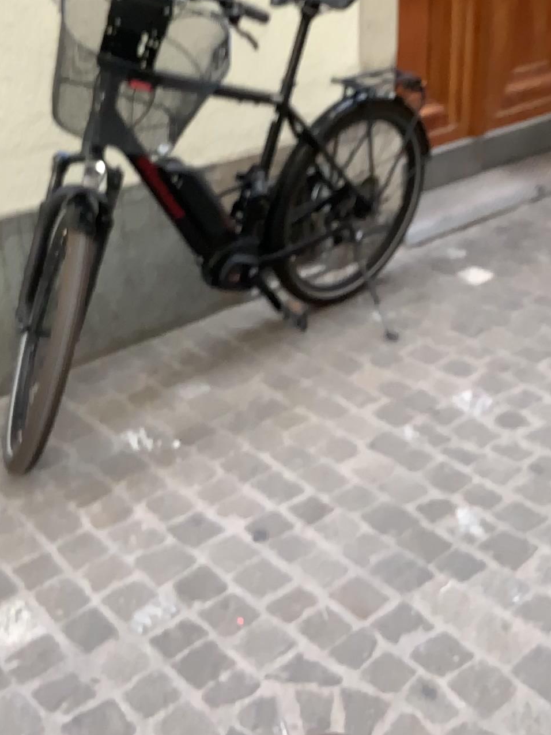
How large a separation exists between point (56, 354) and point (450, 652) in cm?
100

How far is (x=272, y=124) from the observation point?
2525 millimetres

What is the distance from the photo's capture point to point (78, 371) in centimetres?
269

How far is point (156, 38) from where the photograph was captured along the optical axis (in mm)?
1930

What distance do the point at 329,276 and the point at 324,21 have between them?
2.73 feet

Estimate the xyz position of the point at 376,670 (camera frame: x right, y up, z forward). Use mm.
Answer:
(184, -548, 1737)

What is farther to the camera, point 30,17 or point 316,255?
point 316,255

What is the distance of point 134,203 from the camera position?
268cm

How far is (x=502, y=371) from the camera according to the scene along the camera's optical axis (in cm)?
268

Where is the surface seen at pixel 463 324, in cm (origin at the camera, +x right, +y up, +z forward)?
(59, 14, 296)

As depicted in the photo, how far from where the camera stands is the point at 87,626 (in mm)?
1859

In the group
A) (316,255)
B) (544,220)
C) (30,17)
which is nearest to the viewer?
(30,17)

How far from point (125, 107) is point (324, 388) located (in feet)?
3.35

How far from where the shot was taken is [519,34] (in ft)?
13.7

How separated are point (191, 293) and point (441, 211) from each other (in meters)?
1.36

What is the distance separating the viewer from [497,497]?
218 centimetres

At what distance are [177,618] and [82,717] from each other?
0.28 m

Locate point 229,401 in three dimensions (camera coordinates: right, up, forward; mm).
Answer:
(-126, -94, 2575)

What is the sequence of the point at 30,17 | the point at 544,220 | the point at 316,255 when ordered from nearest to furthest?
1. the point at 30,17
2. the point at 316,255
3. the point at 544,220

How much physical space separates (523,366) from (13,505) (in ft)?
4.78

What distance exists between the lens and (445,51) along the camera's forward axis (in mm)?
3854

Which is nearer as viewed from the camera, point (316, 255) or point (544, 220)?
point (316, 255)
